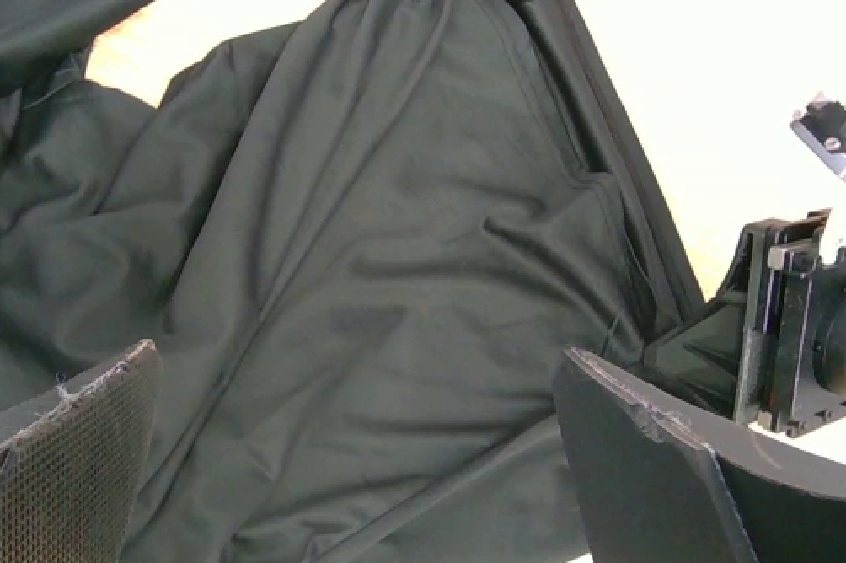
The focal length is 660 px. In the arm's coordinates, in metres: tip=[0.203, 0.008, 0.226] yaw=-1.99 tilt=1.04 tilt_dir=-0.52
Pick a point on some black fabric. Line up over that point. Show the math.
Black fabric: pixel (366, 218)
Spot straight below the gripper: (297, 372)
Error right in the picture ≈ 0.037 m
Error up in the picture ≈ 0.087 m
Picture right, in the arm's axes = (cos(yaw), sin(yaw)) = (cos(-1.99), sin(-1.99)) = (-0.407, -0.913)
Picture up, in the arm's axes = (-sin(yaw), cos(yaw)) = (0.913, -0.407)
Move = error right × picture right + error up × picture up = 0.037 × (-0.407, -0.913) + 0.087 × (0.913, -0.407) = (0.064, -0.069) m
New position = tip + move = (0.203, 0.008) + (0.064, -0.069) = (0.267, -0.061) m
Distance to move = √(0.064² + (-0.069)²) = 0.094 m
Lined up to begin with (within 0.02 m)? 0.094 ≥ 0.02, so no
